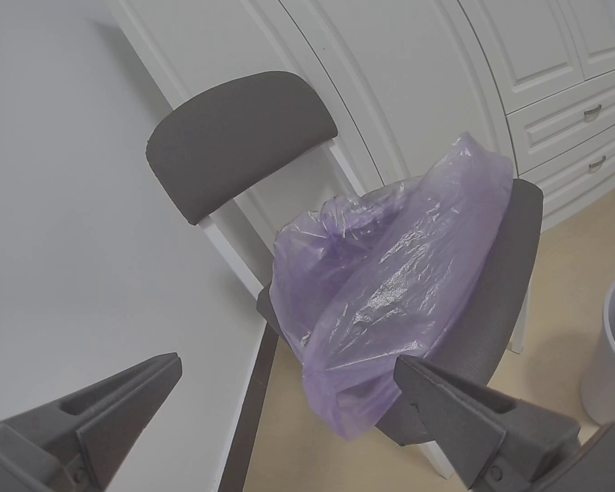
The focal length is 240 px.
Input: farther from camera: the surface at 175,156 or the surface at 258,457? Tell me briefly.
Output: The more distant is the surface at 258,457.
Input: what is the distance from camera to the surface at 160,49 minus the distance to the surface at 501,228
(in mm) Tell me briefly.
Output: 217 mm more distance.
Input: In this image, is the surface at 441,99 over 1200 mm away from the camera? Write 1 for yes and 0 for no.
Output: 0
Input: Which of the surface at 365,62 or the surface at 128,177 is the shorter distance from the camera? Tell me briefly.
Output: The surface at 365,62, it seems.
